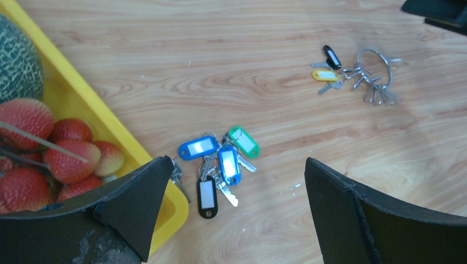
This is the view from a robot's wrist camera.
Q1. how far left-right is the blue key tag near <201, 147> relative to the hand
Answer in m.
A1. The lateral shift required before the jaws line up with the blue key tag near <201, 147> is 0.041 metres left.

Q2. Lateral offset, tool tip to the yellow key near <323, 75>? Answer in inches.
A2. To line the gripper up with the yellow key near <323, 75>, it needs to move 5.4 inches right.

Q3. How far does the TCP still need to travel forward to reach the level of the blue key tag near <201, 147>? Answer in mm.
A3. Depth-wise, along the approach, the blue key tag near <201, 147> lies in front of the fingers by 85 millimetres.

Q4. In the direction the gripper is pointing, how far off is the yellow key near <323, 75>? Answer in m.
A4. Depth-wise, along the approach, the yellow key near <323, 75> lies in front of the fingers by 0.231 metres.

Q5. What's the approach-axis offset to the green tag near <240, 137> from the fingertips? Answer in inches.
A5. Only counting the approach direction, the green tag near <240, 137> is forward of the fingertip plane by 4.2 inches.

